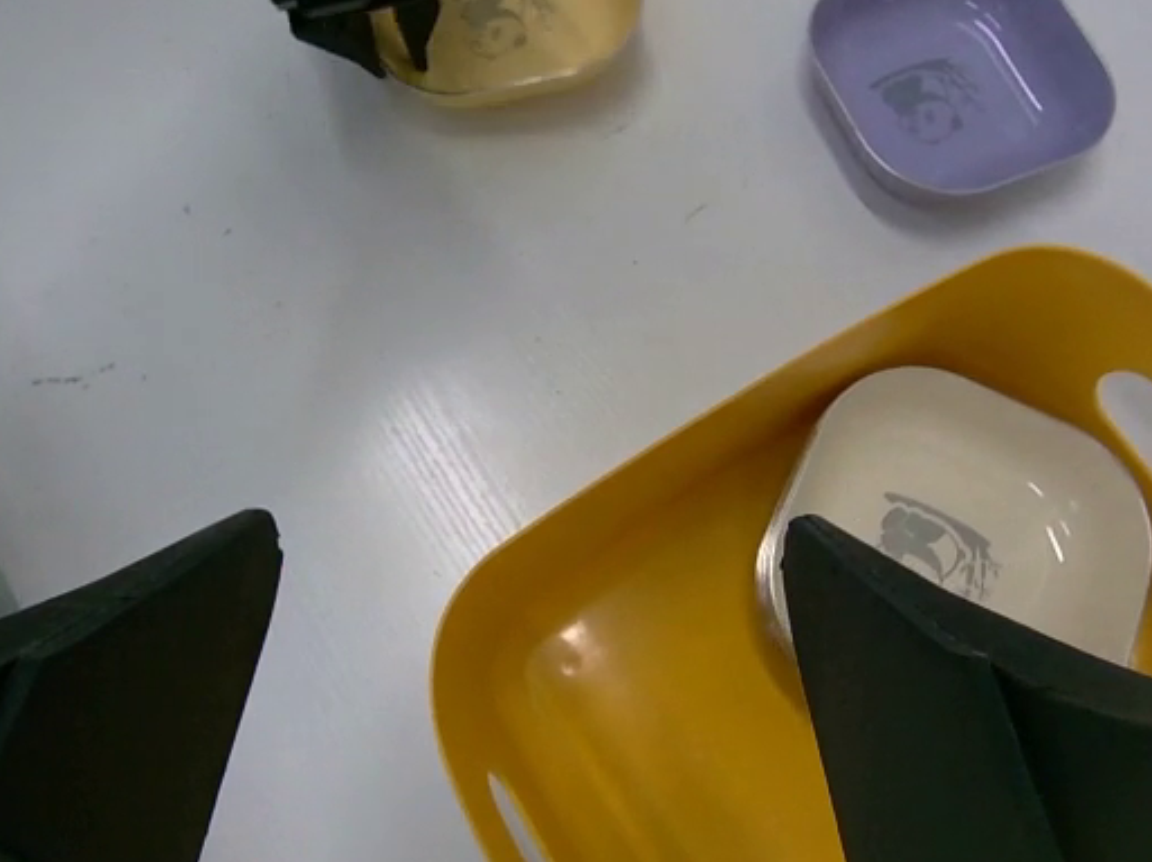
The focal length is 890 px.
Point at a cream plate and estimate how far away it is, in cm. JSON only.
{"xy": [968, 519], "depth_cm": 37.2}
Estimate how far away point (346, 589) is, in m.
0.40
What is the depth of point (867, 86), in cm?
48.3
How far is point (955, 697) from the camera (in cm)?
8.5
